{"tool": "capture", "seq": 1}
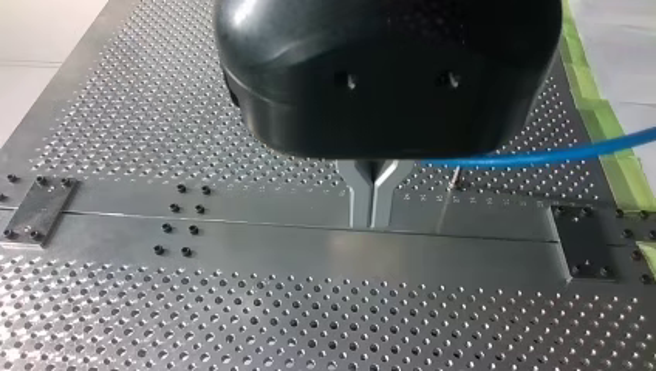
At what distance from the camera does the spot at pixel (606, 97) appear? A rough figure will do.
70 cm.

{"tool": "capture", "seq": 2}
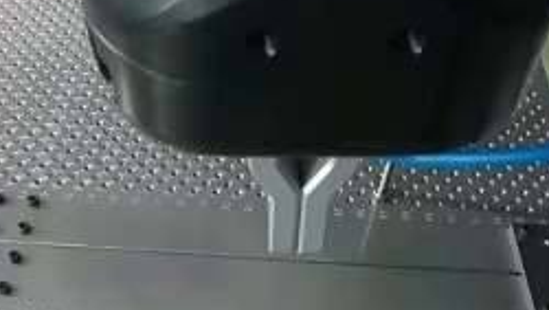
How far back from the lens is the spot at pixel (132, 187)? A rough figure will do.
The depth is 59 cm.

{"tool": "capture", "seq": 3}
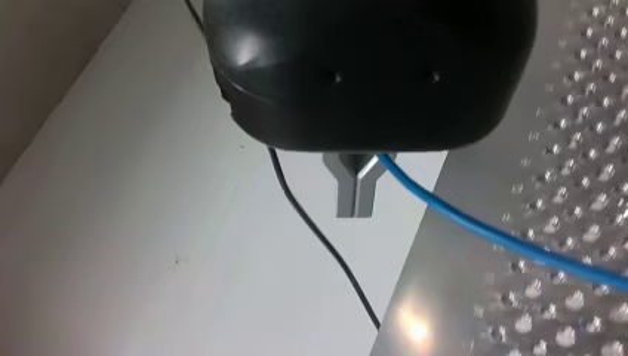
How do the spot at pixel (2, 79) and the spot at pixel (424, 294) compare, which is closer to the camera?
Should be the spot at pixel (424, 294).

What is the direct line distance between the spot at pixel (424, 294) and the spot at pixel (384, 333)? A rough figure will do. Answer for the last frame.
It comes to 3 cm.

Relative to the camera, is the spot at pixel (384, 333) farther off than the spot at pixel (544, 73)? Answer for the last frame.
No

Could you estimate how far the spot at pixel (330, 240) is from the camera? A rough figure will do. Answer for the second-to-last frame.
It's about 57 cm away.

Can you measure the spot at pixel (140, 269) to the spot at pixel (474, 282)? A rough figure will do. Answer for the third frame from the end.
About 36 cm apart.

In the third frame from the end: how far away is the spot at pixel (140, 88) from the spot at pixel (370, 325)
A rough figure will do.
That's roughly 50 cm.

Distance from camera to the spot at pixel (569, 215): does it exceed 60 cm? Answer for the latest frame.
No

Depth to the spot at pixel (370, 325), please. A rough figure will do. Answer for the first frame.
Roughly 47 cm from the viewpoint.

